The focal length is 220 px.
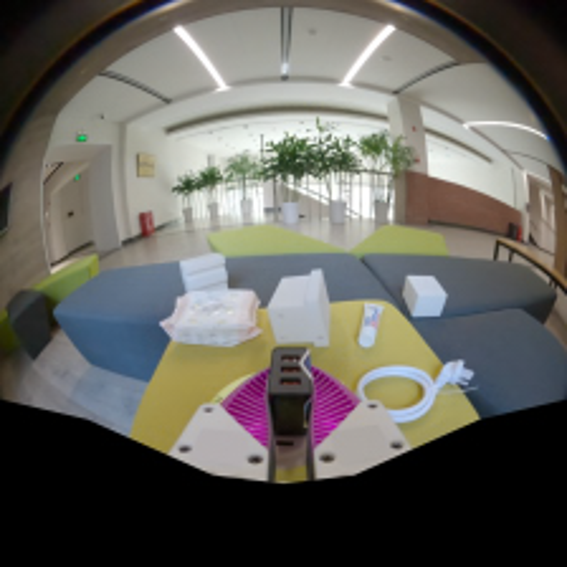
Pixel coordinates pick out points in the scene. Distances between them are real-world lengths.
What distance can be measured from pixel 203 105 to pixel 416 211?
5573 millimetres

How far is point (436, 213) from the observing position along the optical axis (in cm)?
421.9

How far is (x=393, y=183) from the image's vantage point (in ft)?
13.675

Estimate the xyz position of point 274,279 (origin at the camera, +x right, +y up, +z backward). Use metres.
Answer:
(-0.028, 0.010, -0.658)

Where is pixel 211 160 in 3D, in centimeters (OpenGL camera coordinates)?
(-244.7, 412.1, -636.5)

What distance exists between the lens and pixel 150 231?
433.4 centimetres

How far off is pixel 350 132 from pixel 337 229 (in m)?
3.989

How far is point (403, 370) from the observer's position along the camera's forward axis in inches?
9.21

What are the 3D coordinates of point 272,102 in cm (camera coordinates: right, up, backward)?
(-29.4, 448.5, -410.6)

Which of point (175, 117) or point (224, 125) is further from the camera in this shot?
point (224, 125)

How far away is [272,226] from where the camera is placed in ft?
4.596

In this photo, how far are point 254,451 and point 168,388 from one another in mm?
244

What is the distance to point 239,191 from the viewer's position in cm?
553.4

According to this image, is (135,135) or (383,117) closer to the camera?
(135,135)

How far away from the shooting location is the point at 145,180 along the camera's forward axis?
4102mm

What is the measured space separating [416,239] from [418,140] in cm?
438.4

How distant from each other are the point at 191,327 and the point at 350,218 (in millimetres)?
4768

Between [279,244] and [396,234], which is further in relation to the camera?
[396,234]

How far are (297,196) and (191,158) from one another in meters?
4.157

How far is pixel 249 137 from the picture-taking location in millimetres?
5938

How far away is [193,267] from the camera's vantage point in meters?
0.513

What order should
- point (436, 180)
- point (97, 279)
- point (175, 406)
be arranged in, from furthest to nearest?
point (436, 180) → point (97, 279) → point (175, 406)

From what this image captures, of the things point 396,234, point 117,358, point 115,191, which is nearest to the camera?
point 117,358
